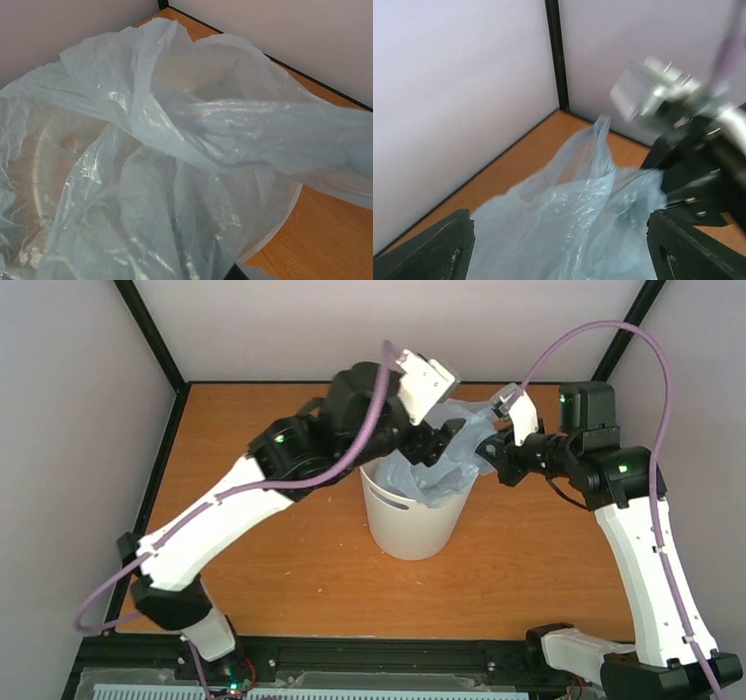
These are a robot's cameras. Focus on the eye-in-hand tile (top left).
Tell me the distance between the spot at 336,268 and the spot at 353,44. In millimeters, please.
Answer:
Measured in 3D, the distance from the spot at 336,268 to the spot at 353,44 is 429 mm.
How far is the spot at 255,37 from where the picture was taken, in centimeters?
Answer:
Relative to the camera, the spot at 255,37 sits at a depth of 65.1 cm.
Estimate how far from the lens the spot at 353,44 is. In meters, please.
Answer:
From the lens, the spot at 353,44 is about 0.465 m away.
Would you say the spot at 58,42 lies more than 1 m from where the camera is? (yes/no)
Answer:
No.
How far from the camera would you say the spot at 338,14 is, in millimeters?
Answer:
Along the camera's viewing axis, the spot at 338,14 is 451 mm out.
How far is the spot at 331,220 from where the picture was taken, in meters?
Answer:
The camera sees the spot at 331,220 at a depth of 0.399 m.
